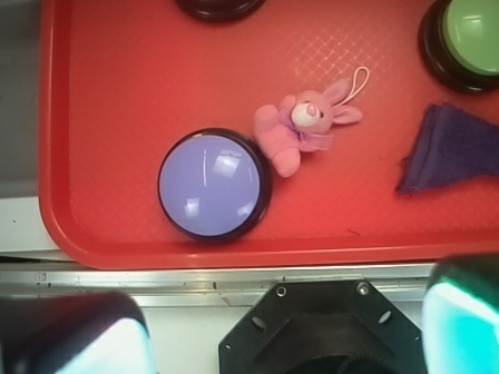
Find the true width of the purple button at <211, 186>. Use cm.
8.5
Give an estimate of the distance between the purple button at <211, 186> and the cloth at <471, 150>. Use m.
0.201
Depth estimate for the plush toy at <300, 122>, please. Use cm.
26.8
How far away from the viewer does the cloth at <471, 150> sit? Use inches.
11.1
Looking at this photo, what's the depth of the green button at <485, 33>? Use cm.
26.9
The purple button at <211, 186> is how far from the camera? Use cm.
27.1
